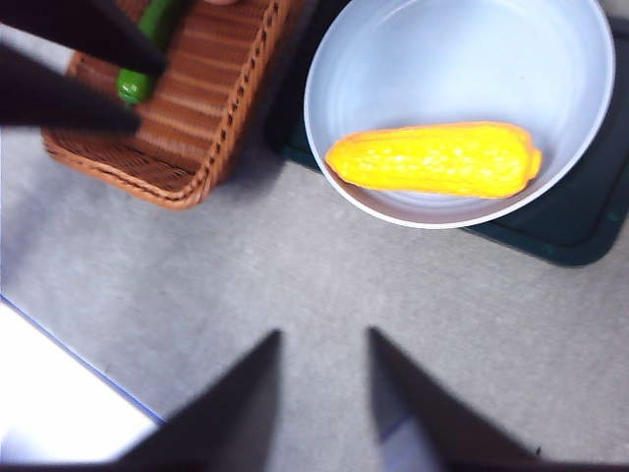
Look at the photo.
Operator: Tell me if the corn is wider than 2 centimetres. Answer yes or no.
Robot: yes
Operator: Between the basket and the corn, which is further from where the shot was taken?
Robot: the basket
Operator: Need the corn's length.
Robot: 13.9 centimetres
